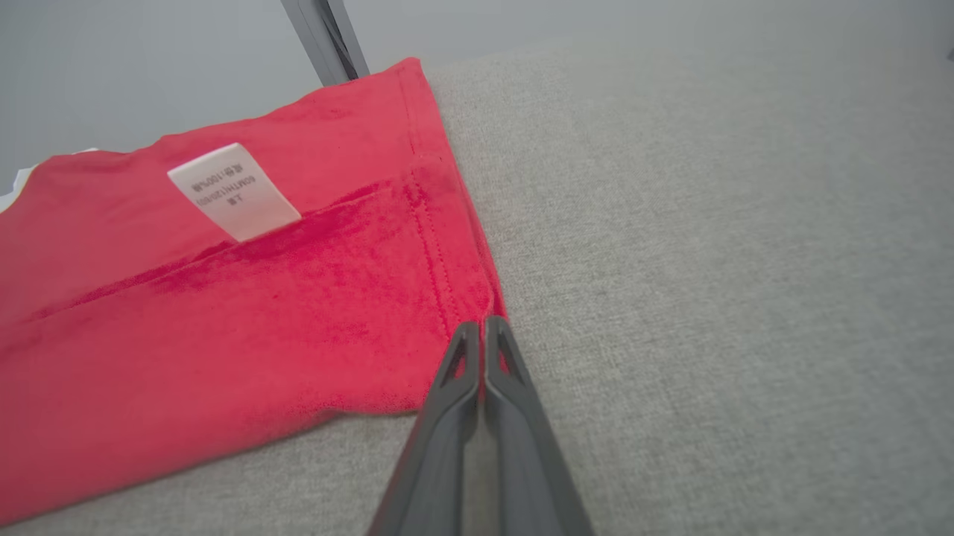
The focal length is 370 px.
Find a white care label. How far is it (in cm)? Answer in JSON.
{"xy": [223, 181], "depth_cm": 11.3}
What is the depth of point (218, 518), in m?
0.10
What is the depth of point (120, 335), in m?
0.13
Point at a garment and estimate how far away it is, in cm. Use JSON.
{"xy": [194, 341], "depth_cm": 12.3}
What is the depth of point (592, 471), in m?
0.09
